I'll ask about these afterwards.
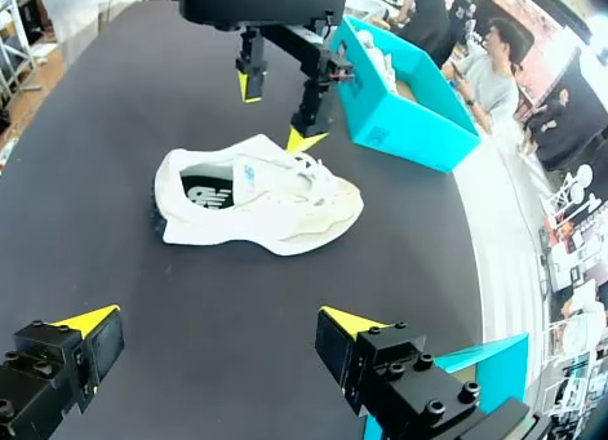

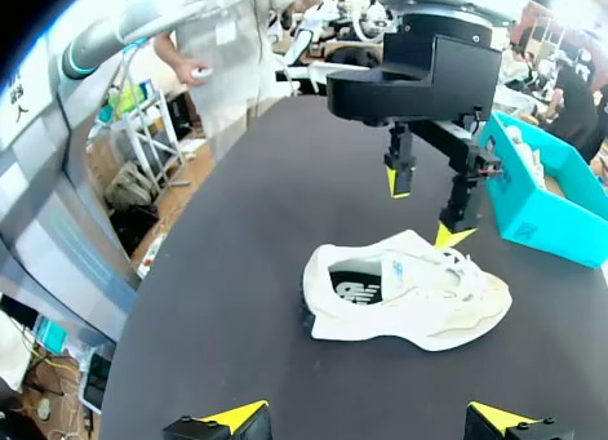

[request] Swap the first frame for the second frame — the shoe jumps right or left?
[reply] right
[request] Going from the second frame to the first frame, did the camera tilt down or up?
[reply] down
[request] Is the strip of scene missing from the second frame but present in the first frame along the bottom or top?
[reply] bottom
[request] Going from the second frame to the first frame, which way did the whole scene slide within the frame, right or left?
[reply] left
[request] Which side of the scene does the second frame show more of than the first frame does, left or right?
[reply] left
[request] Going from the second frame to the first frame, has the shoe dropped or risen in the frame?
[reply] risen
